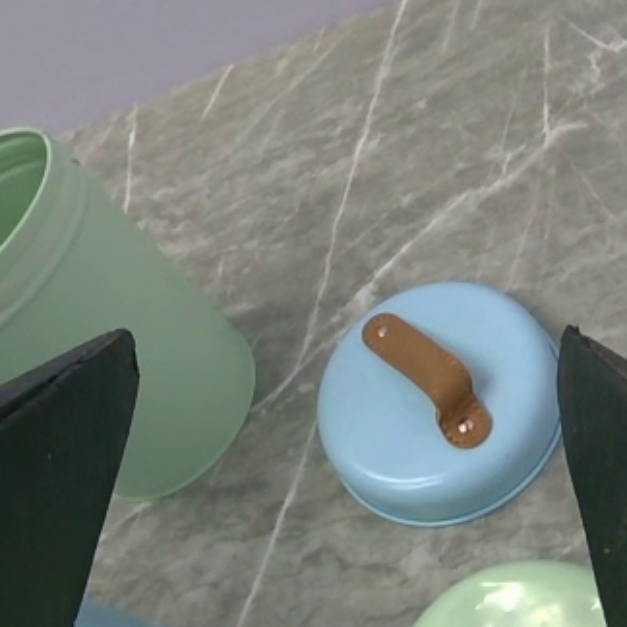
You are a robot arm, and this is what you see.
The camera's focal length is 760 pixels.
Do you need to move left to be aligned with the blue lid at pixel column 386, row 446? No
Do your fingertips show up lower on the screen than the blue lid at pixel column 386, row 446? No
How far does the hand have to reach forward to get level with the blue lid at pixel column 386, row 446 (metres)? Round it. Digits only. 0.06
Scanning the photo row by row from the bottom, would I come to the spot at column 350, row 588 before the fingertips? Yes
